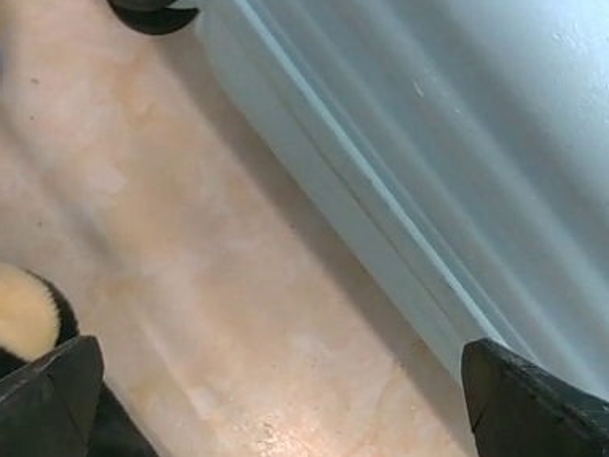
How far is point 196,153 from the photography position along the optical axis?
34.6cm

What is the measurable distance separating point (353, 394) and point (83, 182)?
18.7cm

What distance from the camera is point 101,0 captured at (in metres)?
0.349

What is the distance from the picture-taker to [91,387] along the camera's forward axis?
0.456ft

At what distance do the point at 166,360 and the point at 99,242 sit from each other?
0.237 feet

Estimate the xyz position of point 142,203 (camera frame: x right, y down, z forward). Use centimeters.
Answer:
(-8.8, -1.4, 33.6)

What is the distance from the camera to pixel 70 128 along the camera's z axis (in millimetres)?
335

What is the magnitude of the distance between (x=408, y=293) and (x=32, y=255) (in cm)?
19.4

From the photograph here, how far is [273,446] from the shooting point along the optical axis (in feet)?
1.083

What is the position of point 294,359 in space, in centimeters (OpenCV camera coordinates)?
(-0.6, 7.2, 34.0)

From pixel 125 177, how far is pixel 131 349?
0.093 m

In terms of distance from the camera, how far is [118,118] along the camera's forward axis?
0.341 m

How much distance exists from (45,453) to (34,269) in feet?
0.750

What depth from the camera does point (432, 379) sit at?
35.4 centimetres

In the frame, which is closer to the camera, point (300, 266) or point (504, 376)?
point (504, 376)

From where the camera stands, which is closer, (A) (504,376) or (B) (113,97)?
(A) (504,376)

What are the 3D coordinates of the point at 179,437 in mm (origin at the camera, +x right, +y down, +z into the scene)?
(-67, 111, 321)

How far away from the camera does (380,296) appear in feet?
1.164

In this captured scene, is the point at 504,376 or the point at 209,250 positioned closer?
the point at 504,376

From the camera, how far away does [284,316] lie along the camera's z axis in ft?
1.122

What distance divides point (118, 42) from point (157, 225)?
0.343 ft
